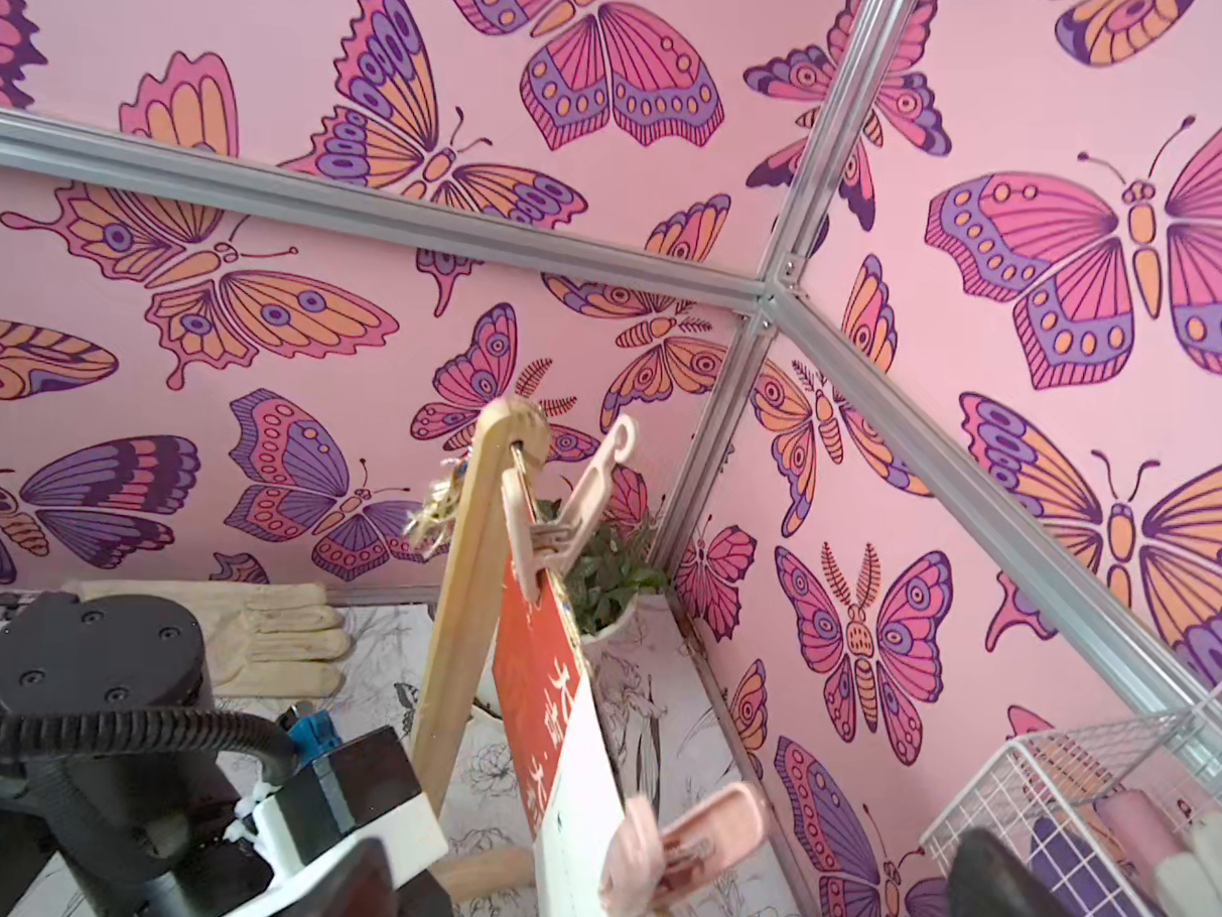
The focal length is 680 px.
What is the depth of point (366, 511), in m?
0.748
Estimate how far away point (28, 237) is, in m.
0.508
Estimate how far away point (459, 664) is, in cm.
34.7
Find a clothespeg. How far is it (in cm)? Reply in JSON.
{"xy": [726, 837], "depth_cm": 15.6}
